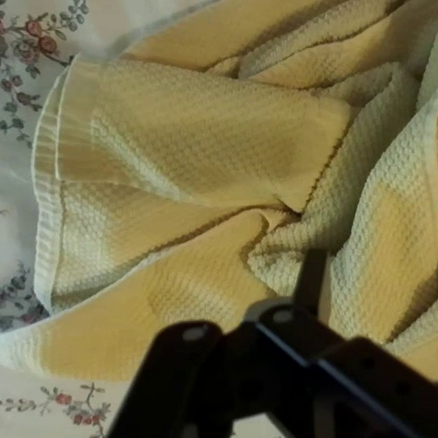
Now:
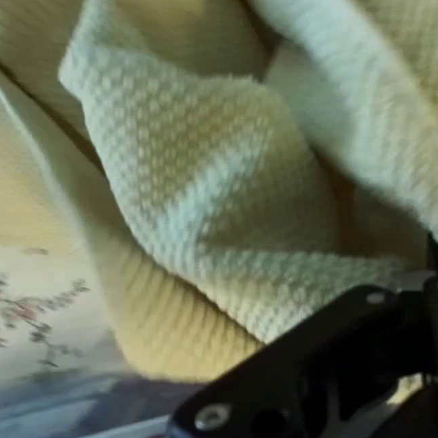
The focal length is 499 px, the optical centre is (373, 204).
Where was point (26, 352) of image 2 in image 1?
hidden
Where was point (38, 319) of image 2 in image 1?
hidden
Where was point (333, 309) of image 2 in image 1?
on the gripper
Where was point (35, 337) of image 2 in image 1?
hidden
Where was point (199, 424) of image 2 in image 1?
on the gripper
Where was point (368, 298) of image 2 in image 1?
on the gripper
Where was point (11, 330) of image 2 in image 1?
hidden
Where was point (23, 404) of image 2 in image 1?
out of view
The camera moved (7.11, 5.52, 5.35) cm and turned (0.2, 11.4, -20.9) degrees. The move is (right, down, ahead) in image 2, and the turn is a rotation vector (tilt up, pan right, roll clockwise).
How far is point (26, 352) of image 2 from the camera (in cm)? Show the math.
In image 1: hidden, so can't triangulate
Depth: about 42.8 cm
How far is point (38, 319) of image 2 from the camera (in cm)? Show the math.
In image 1: hidden, so can't triangulate
Depth: about 41.4 cm
